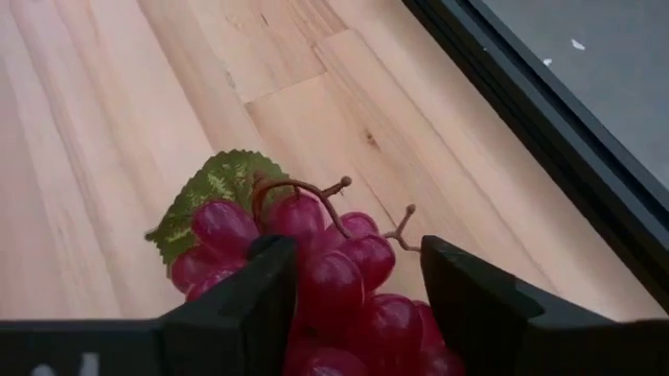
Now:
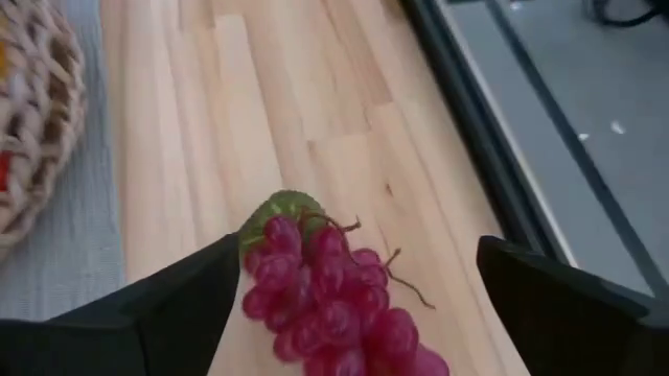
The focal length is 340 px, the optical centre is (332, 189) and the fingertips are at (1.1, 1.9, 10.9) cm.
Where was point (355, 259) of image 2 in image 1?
[344, 229]
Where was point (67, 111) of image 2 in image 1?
out of view
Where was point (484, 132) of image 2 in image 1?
[478, 29]
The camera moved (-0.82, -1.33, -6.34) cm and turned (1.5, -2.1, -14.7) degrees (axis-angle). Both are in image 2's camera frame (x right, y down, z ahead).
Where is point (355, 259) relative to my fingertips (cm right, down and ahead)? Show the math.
In image 1: (344, 229)
Lens distortion: too large to triangulate
Depth ≈ 16.9 cm
Right of the camera = (x - centre x) · depth / focal length = (355 - 332) · 16.9 / 340 = 1.1 cm
Down from the camera = (y - centre y) · depth / focal length = (259 - 189) · 16.9 / 340 = 3.5 cm
From the fingertips = (right, down, depth) - fingertips = (1.1, 3.5, 16.9) - (1.1, 1.9, 10.9) = (0.0, 1.6, 6.0) cm
Between the fingers? no
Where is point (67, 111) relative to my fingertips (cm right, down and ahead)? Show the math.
In image 1: out of view, so can't triangulate
Depth ≈ 18.5 cm
Right of the camera ≈ -14.6 cm
Down from the camera ≈ -4.3 cm
From the fingertips = (right, down, depth) - fingertips = (-14.6, -4.3, 18.5) - (1.1, 1.9, 10.9) = (-15.7, -6.2, 7.6) cm
Between the fingers? no
